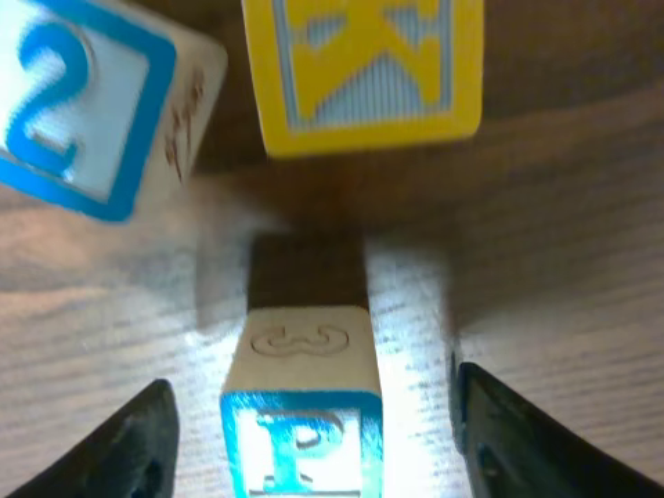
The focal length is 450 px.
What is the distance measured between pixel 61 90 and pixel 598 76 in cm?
9.3

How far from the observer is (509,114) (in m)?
0.091

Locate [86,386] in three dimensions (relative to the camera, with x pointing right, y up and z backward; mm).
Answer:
(-66, -37, -117)

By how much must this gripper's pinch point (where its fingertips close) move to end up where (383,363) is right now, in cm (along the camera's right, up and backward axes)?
(1.9, 0.6, -1.8)

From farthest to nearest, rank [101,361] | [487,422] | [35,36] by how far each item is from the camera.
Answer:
[101,361] > [487,422] > [35,36]

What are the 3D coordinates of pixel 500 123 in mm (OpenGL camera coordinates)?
(33, 25, -91)

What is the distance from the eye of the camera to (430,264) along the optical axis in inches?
4.06

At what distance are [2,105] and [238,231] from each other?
0.050 meters

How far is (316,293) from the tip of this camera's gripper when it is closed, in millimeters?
26

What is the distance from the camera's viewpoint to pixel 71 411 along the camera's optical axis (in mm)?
120

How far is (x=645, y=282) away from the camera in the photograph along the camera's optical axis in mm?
105

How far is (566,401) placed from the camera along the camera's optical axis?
11.8cm

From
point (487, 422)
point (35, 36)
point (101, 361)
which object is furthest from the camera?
point (101, 361)

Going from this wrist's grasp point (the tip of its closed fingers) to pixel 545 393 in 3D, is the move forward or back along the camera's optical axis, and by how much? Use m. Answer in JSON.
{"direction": "forward", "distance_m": 0.022}

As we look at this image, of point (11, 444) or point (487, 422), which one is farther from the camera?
point (11, 444)

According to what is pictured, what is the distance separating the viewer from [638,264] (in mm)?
103

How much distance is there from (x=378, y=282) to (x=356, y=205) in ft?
0.064

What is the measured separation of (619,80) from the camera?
0.290 ft

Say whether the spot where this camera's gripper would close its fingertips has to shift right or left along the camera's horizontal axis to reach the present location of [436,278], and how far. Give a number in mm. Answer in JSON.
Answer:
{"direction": "right", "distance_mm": 30}

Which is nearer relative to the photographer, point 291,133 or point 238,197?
point 291,133

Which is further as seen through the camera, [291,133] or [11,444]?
[11,444]

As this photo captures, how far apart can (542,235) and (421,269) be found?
27 millimetres

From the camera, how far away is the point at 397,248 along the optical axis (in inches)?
3.99

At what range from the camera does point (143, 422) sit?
0.080m

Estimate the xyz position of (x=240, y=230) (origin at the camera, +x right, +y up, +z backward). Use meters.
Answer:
(-0.021, 0.004, -0.100)

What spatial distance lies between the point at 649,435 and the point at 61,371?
0.155 metres

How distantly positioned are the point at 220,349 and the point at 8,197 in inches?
2.37
